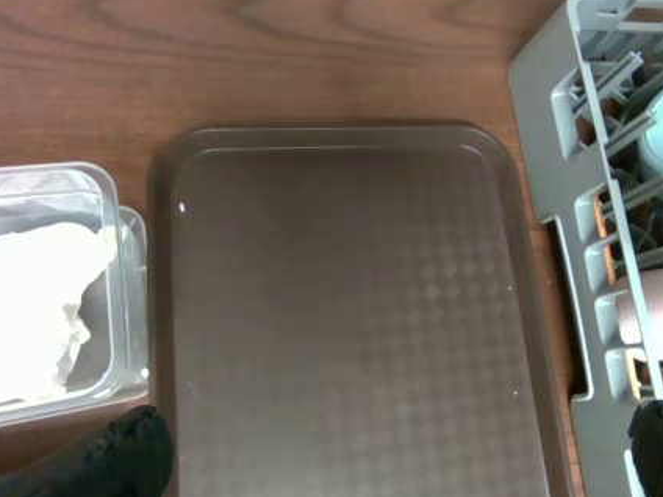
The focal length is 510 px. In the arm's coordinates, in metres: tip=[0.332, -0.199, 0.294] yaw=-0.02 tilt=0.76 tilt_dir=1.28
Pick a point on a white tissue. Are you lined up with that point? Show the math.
White tissue: at (44, 263)
Where the gripper would land if lowered vertically: (296, 399)
Gap right in the image ≈ -0.169 m
Gap up in the image ≈ 0.083 m
Image right, in the arm's axes = (cos(yaw), sin(yaw)) = (cos(-0.02), sin(-0.02)) = (1.000, -0.020)
Image up, in the arm's axes = (-sin(yaw), cos(yaw)) = (0.020, 1.000)
Move = gap right * image right + gap up * image up = -0.169 * (1.000, -0.020) + 0.083 * (0.020, 1.000) = (-0.167, 0.086) m
Goal = tip + move = (0.332, -0.199) + (-0.167, 0.086) = (0.165, -0.113) m
Length of the move = sqrt((-0.167)^2 + 0.086^2) = 0.188 m
Lined up (within 0.02 m)? 0.188 >= 0.02, so no
